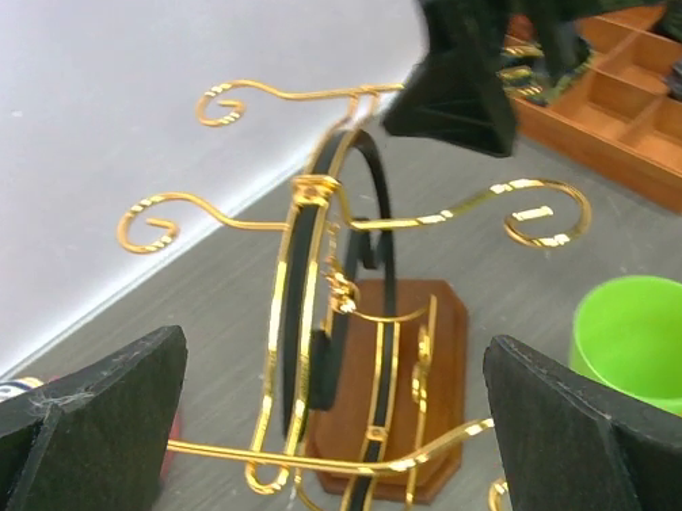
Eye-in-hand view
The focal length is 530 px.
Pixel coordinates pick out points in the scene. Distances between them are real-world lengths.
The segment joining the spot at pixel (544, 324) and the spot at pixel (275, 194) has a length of 361 millimetres.
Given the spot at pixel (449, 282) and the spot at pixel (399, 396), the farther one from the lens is the spot at pixel (449, 282).
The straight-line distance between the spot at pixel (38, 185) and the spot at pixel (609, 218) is 585 millimetres.
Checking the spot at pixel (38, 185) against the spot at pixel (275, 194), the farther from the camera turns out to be the spot at pixel (275, 194).
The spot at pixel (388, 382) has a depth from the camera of 471 millimetres.
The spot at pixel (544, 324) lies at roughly 499 millimetres from the camera.
